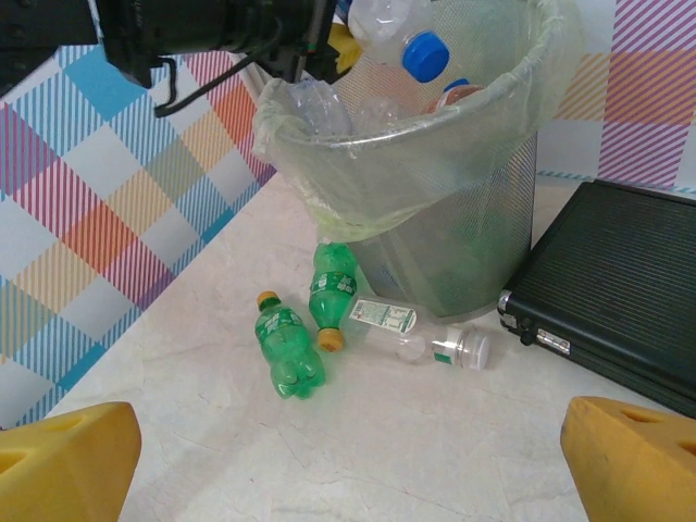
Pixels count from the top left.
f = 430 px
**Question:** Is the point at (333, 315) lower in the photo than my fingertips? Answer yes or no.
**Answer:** No.

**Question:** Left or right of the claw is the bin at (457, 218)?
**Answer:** right

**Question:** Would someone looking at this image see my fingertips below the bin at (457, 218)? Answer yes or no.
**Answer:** Yes.

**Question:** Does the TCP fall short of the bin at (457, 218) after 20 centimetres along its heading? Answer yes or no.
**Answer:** Yes.

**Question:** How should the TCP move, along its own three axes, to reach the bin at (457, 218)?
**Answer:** 9.8 centimetres to the right, 6.0 centimetres down, 29.0 centimetres forward.

